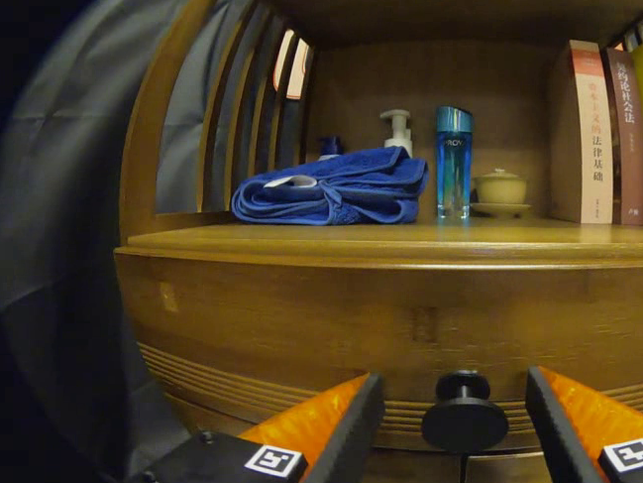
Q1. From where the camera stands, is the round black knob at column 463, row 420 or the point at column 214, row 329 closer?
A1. It looks like the round black knob at column 463, row 420 is nearer.

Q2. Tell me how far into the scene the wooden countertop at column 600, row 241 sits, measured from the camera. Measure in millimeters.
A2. I'd estimate 133 millimeters.

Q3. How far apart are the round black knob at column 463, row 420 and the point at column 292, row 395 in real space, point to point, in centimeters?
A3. I get 12.3 centimeters.

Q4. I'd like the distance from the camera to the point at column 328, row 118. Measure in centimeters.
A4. About 58.3 centimeters.

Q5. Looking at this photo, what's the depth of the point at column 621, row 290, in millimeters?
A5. Roughly 118 millimeters.

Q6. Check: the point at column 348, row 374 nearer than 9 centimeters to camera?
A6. no

